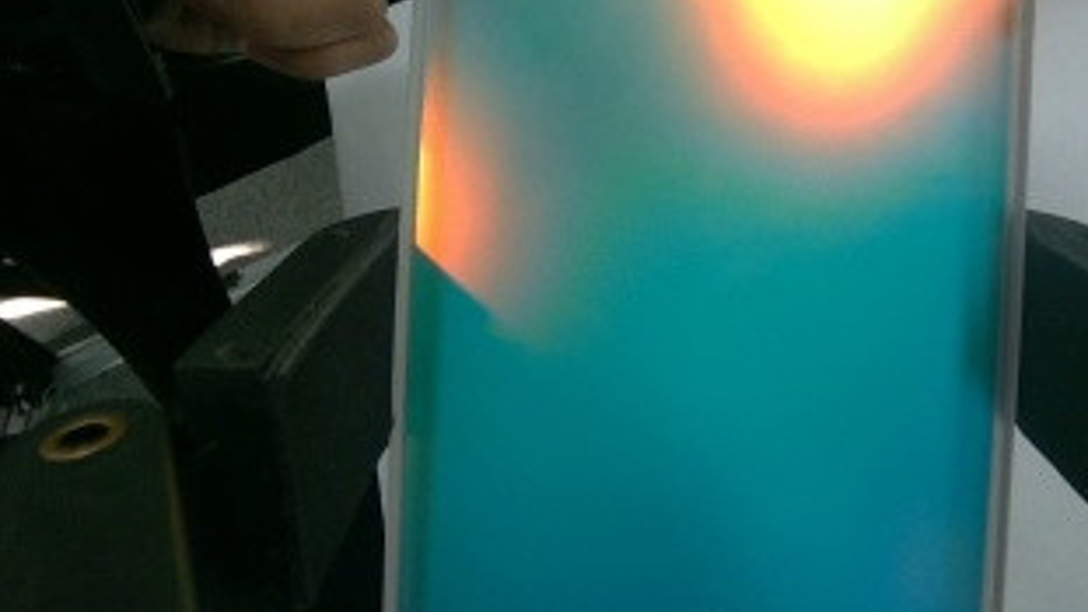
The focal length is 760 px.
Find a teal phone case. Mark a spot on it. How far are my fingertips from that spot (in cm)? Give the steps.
Where the fingertips would meet: at (688, 260), depth ≈ 11.2 cm
Teal phone case: at (718, 12), depth ≈ 7.7 cm
Ahead = object depth - fingertip depth = 7.7 - 11.2 = -3.5 cm
Right of the fingertips ≈ 0.0 cm
Down from the fingertips ≈ -2.7 cm
Straight-line distance = √(ahead² + right² + down²) = √((-3.5)² + 0.0² + (-2.7)²) = 4.4 cm
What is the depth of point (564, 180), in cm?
7.8
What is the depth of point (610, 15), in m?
0.078
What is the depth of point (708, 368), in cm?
7.7
